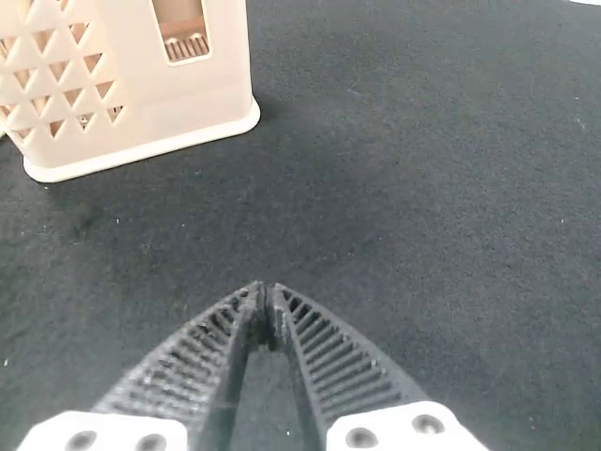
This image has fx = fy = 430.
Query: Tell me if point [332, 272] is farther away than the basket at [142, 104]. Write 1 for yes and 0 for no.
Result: 0
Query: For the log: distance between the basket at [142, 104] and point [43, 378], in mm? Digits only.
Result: 164
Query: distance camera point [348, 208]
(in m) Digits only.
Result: 0.255
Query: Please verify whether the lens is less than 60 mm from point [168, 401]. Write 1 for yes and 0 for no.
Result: 0
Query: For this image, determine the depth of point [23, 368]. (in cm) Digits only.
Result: 19.9
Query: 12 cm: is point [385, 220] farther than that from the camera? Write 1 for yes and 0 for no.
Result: 1
